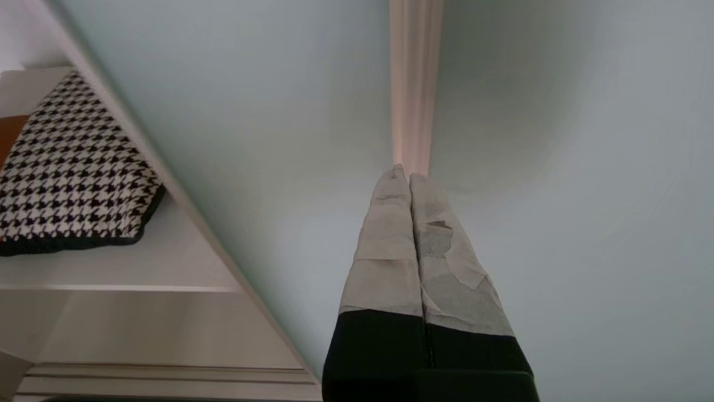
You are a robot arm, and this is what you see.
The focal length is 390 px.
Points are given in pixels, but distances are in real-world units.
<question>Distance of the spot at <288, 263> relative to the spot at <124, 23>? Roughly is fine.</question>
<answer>approx. 25 cm</answer>
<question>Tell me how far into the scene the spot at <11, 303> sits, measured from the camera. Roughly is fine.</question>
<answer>approx. 90 cm</answer>
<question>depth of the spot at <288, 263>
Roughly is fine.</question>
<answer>approx. 38 cm</answer>
